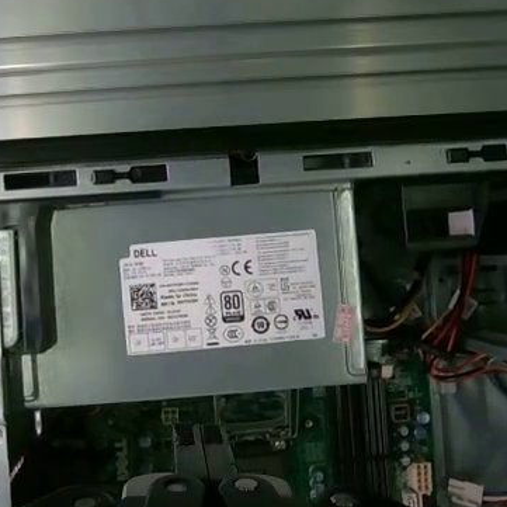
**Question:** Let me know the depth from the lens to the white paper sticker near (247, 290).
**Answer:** 21.7 centimetres

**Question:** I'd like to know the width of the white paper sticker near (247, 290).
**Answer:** 4.3 centimetres

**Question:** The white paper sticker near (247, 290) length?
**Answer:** 7.7 centimetres

